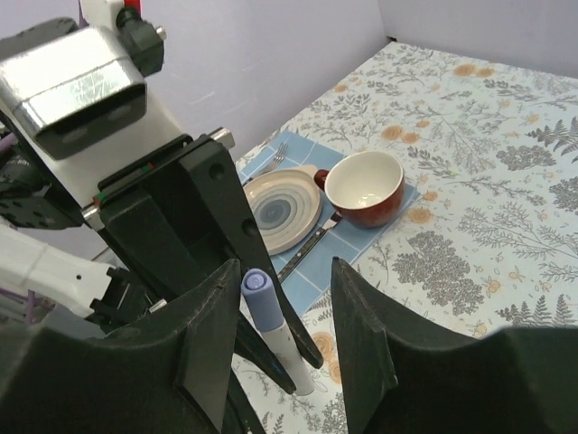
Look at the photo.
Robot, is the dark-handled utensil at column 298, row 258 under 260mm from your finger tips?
No
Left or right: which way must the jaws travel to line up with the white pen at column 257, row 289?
The white pen at column 257, row 289 lies to the gripper's left.
